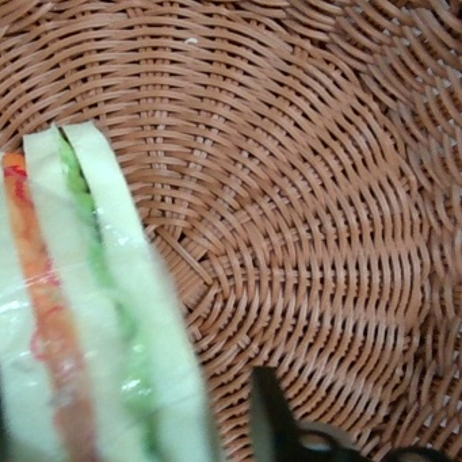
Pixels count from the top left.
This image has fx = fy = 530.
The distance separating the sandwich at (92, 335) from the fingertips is 37 millimetres.
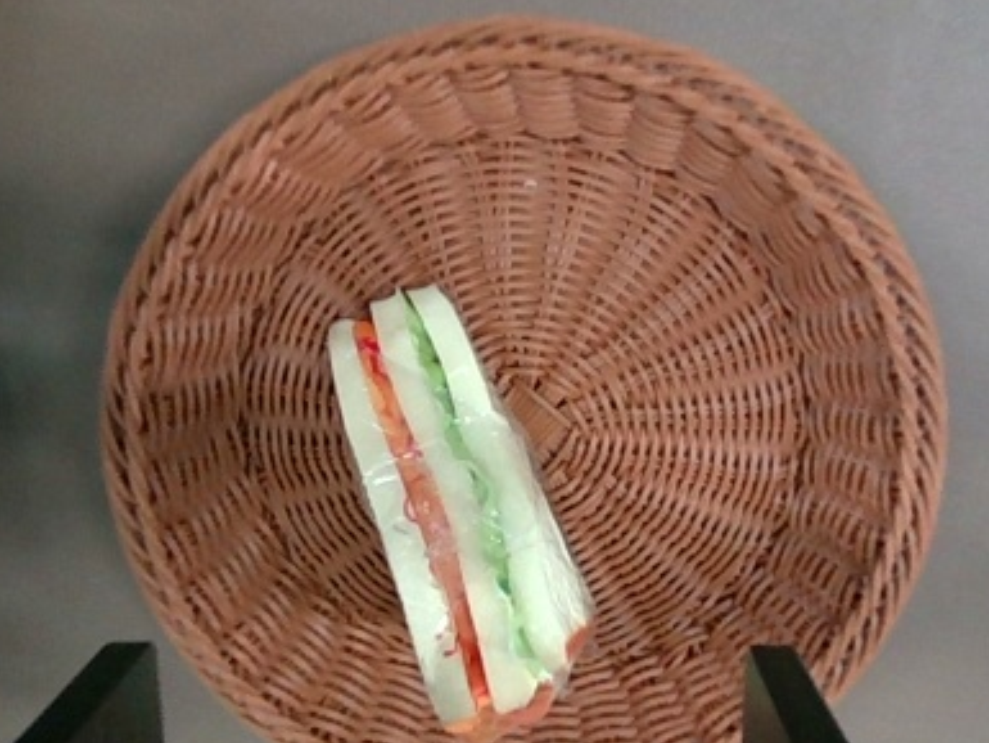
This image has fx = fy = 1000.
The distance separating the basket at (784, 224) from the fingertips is 225 millimetres.
